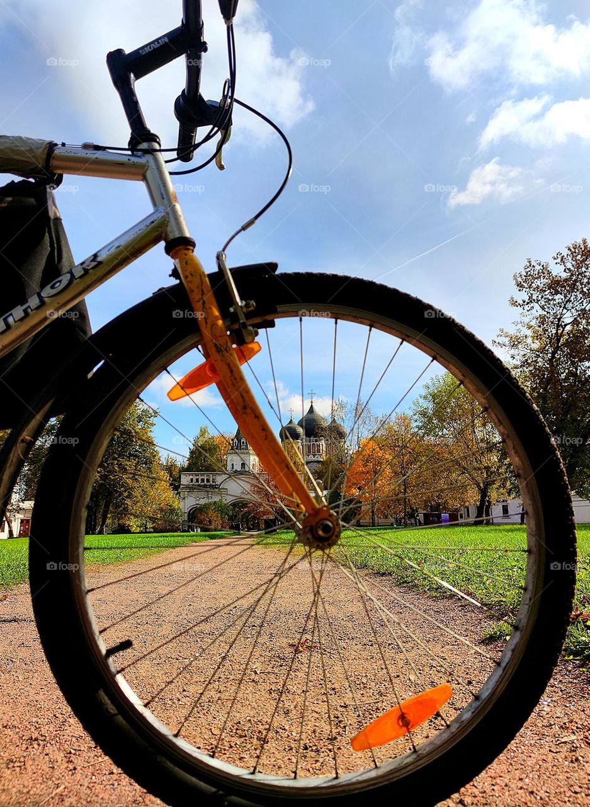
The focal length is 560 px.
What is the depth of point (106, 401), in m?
0.691
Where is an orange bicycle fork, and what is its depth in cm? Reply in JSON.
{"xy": [248, 406], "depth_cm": 74.7}
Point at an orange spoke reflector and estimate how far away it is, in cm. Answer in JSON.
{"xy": [402, 718], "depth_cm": 68.0}
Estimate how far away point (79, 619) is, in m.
0.646
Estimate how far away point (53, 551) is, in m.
0.651
